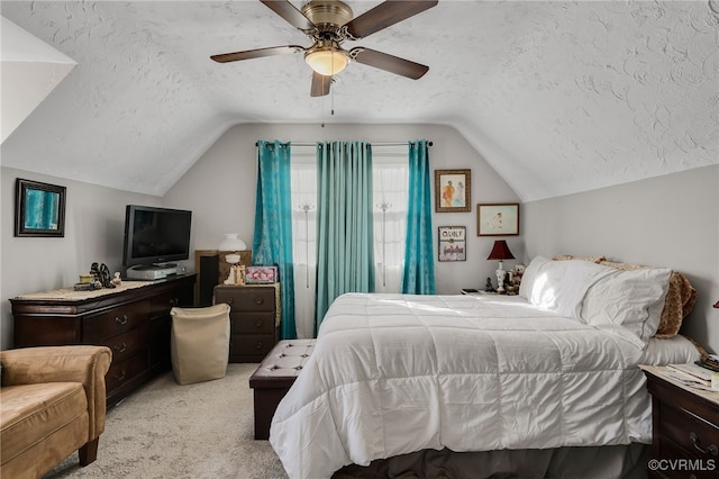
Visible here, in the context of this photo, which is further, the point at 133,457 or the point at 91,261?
the point at 91,261

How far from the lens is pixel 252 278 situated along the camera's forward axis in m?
3.89

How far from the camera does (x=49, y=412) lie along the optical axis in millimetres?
1744

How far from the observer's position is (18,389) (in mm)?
1861

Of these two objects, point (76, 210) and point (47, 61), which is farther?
point (76, 210)

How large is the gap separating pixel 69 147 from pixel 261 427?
250 cm

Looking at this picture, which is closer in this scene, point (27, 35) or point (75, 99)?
point (27, 35)

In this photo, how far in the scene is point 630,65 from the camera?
75.7 inches

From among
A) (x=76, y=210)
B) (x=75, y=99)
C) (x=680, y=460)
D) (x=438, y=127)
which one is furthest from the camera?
(x=438, y=127)

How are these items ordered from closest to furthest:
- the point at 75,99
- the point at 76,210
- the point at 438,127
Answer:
the point at 75,99 → the point at 76,210 → the point at 438,127

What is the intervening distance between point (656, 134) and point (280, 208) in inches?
133

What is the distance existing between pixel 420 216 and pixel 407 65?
221 centimetres

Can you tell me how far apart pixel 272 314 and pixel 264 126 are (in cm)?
220

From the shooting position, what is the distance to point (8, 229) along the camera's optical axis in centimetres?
234

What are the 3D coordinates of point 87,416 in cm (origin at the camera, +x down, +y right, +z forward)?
(101, -155, 201)

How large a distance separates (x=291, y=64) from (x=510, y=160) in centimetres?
246

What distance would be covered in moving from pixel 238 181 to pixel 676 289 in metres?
4.05

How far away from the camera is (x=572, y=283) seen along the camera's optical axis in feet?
8.18

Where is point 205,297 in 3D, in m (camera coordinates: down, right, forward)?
(0.67, -1.78, 4.06)

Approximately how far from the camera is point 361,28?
1789mm

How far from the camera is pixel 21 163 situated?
95.3 inches

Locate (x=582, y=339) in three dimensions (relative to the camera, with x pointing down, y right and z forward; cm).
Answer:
(55, 124, 196)

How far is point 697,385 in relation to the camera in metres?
1.59
